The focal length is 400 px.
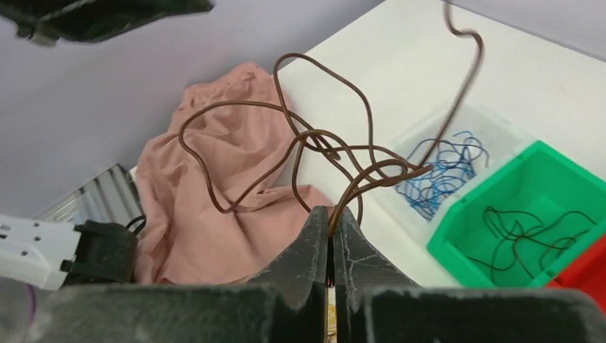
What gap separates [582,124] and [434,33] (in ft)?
1.077

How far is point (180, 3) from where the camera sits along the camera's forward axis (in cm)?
17.9

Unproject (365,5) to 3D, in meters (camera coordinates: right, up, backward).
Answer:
(0.144, 0.382, -0.902)

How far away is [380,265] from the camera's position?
0.285 feet

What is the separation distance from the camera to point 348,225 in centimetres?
12.0

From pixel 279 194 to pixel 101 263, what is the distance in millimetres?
231

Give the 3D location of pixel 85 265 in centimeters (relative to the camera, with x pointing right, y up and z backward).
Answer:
(-23.5, -10.2, -45.3)

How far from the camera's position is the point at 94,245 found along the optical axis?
1.547 ft

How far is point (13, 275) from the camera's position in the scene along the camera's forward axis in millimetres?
435

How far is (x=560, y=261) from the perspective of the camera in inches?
14.27

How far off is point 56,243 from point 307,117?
41.4 centimetres

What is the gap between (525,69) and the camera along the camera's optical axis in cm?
62.5

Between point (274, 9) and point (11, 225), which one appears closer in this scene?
point (11, 225)

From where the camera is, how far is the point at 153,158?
0.647 metres

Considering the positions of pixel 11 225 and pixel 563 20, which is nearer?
pixel 11 225

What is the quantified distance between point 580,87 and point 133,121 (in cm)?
76.1

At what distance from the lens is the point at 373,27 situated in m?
0.818

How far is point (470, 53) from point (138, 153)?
65.3 centimetres

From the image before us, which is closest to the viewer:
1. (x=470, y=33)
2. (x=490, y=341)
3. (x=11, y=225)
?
(x=490, y=341)

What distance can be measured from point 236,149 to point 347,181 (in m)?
0.185

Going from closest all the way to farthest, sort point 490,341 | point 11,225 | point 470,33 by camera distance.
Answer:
point 490,341 < point 11,225 < point 470,33

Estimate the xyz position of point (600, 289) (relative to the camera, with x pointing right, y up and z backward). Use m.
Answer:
(0.319, -0.127, -0.400)

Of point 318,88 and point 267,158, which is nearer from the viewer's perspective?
point 267,158
